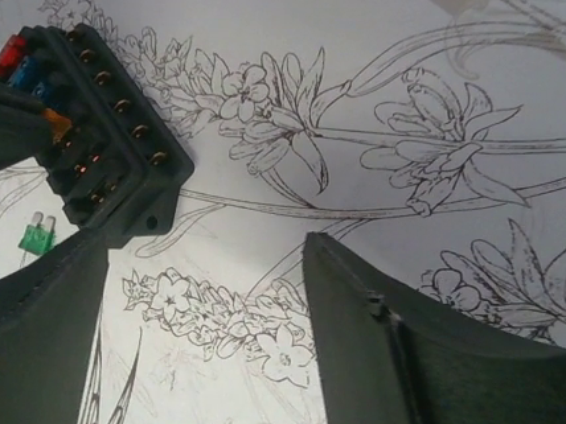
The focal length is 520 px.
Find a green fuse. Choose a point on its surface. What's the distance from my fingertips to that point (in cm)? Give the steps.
Where the fingertips would meet: pixel (191, 242), depth ~ 14.9 cm
Green fuse: pixel (39, 239), depth ~ 24.7 cm
Forward = object depth - fingertip depth = 24.7 - 14.9 = 9.8 cm
Right of the fingertips ~ -7.6 cm
Down from the fingertips ~ 1.1 cm
Distance = sqrt(forward**2 + right**2 + down**2) = sqrt(9.8**2 + (-7.6)**2 + 1.1**2) = 12.5 cm
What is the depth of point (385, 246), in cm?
16.5
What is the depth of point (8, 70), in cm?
22.2
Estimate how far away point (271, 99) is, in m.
0.19
